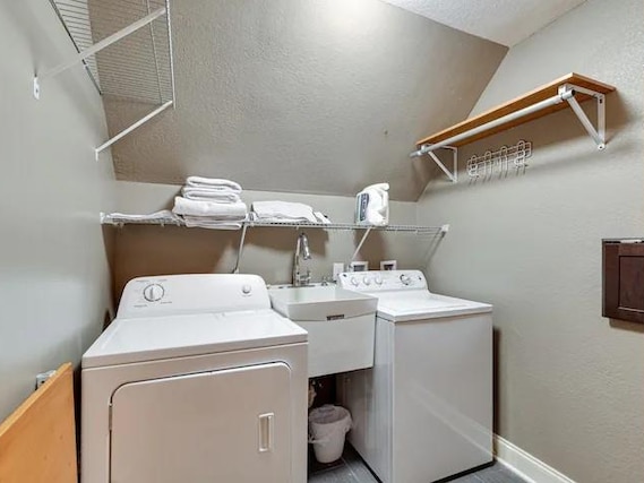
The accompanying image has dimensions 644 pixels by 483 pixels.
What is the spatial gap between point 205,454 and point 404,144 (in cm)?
212

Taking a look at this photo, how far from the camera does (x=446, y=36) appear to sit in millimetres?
1856

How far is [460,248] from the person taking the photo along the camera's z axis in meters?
2.32

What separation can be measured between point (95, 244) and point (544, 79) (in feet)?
8.19

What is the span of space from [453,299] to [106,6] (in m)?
2.35

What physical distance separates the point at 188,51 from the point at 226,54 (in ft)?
0.59

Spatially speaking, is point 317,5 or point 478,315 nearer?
point 317,5

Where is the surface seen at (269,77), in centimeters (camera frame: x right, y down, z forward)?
(-28, -88, 173)

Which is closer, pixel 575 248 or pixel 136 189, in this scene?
pixel 575 248

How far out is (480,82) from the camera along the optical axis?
2133 millimetres

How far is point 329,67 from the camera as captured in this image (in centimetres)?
178

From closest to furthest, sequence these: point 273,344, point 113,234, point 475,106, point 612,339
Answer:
1. point 273,344
2. point 612,339
3. point 113,234
4. point 475,106

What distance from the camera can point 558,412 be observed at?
1716 millimetres

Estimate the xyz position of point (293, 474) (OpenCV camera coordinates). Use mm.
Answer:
(-114, 928, 1279)

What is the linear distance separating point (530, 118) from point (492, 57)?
53 centimetres

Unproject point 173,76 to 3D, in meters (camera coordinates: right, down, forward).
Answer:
(-0.73, -0.81, 1.57)

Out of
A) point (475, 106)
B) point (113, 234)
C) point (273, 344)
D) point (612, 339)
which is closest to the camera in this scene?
point (273, 344)

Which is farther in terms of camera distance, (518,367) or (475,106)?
(475,106)

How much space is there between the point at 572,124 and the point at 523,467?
6.21 feet

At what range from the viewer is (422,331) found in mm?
1720

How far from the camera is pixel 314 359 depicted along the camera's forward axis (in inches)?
63.8

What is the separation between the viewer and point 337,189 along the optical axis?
2.45m

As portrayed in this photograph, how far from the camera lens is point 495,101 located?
83.3 inches
